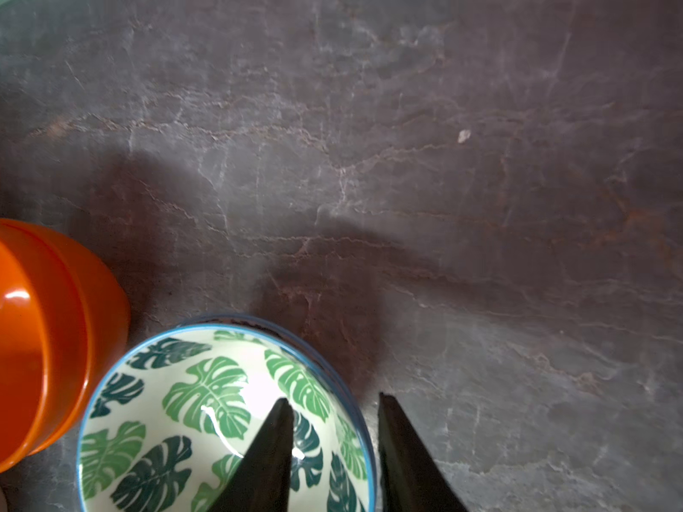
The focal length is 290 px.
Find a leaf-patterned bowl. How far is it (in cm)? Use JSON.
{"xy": [183, 400], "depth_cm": 14.9}
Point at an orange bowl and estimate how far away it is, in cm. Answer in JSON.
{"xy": [7, 345], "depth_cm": 17.4}
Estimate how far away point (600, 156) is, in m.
0.152
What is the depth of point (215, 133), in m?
0.185
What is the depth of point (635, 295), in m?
0.149
